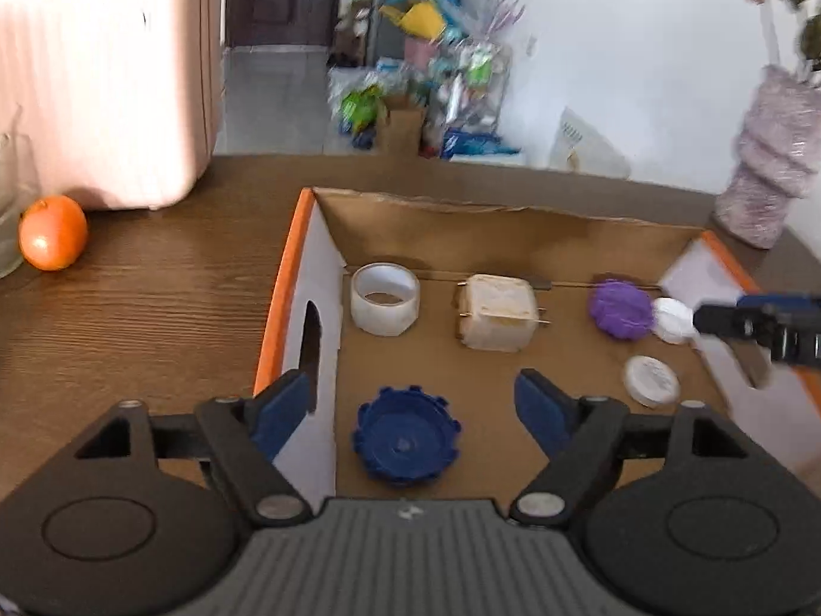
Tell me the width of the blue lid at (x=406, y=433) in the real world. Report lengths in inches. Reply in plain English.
roughly 2.0 in
